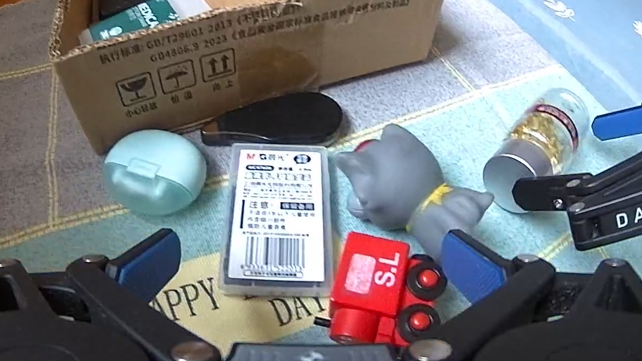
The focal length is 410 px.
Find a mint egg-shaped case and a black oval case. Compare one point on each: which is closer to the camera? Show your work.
Mint egg-shaped case: pixel (152, 172), depth: about 20.0 cm
Black oval case: pixel (278, 119), depth: about 24.4 cm
Compare the depths: 20.0 < 24.4
Answer: mint egg-shaped case
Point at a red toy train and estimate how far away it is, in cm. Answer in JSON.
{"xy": [379, 288], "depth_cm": 16.3}
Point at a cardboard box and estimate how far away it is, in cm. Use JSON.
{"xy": [261, 66], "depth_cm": 23.7}
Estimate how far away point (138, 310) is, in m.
0.07
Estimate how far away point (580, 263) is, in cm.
20.0
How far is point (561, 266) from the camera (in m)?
0.20
